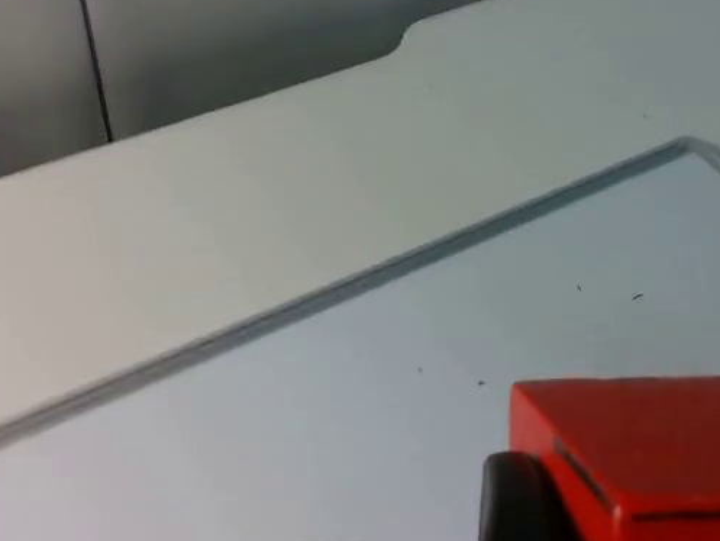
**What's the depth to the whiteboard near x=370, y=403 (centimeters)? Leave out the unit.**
52.5

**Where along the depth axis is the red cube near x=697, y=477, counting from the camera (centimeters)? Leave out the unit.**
9.5

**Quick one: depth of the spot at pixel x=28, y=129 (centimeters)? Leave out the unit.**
69.5

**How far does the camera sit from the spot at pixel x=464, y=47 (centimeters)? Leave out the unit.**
77.8

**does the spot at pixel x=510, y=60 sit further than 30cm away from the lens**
yep

